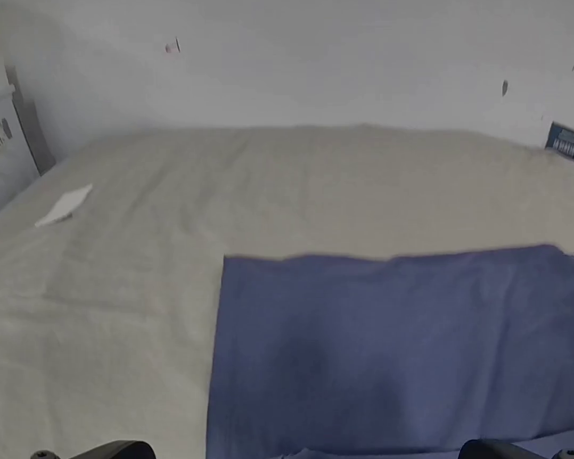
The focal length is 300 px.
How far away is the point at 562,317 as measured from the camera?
233 mm

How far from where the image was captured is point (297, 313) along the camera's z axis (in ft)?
0.91

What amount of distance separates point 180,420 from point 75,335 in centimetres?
16.7

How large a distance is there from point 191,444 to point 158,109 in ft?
3.17

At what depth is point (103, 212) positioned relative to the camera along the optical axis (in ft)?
1.56

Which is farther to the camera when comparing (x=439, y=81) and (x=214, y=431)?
(x=439, y=81)

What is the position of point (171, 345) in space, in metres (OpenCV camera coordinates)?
(-0.110, 0.102, 0.253)

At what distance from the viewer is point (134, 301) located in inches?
11.76

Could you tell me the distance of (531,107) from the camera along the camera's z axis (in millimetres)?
726

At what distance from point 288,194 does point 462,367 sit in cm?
34.2

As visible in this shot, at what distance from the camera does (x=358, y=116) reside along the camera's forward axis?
0.85 meters

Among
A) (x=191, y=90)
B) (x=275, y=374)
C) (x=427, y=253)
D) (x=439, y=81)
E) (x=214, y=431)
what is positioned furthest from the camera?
(x=191, y=90)

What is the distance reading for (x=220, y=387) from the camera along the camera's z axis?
21.8cm

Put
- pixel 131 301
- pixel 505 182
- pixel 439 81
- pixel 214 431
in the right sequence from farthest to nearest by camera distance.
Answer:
pixel 439 81, pixel 505 182, pixel 131 301, pixel 214 431

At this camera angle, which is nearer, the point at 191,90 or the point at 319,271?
the point at 319,271

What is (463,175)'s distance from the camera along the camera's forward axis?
532mm

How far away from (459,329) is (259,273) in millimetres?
216

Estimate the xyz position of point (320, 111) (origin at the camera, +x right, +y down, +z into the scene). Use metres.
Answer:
(0.092, -0.352, 0.859)

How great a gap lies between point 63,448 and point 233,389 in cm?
17.2

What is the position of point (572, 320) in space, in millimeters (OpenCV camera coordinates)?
(323, 81, 226)

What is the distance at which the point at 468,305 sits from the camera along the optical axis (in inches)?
10.71

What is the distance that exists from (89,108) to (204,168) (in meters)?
0.69
